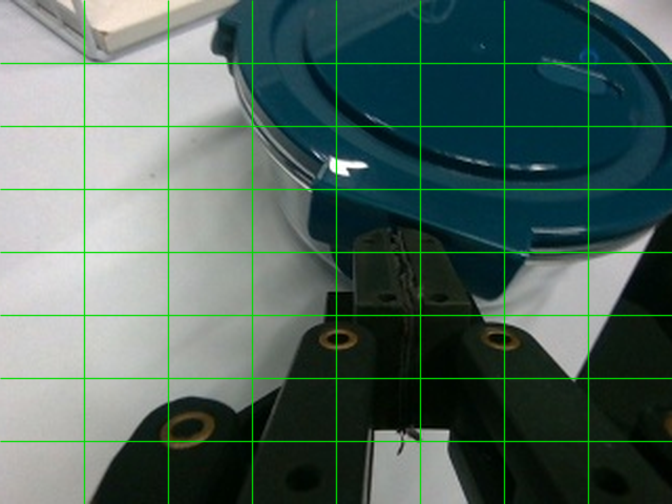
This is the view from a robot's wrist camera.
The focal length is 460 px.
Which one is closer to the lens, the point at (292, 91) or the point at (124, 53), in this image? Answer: The point at (292, 91)
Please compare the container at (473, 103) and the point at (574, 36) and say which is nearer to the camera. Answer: The container at (473, 103)
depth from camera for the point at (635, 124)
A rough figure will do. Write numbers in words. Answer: Thirteen centimetres
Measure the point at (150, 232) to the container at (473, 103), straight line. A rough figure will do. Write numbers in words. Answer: Twelve centimetres
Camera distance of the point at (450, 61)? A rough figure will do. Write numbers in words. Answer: Thirteen centimetres
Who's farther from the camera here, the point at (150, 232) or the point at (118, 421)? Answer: The point at (150, 232)
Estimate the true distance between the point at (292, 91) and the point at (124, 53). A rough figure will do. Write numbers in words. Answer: Seventeen centimetres
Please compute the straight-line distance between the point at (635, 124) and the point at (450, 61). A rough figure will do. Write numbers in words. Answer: Six centimetres
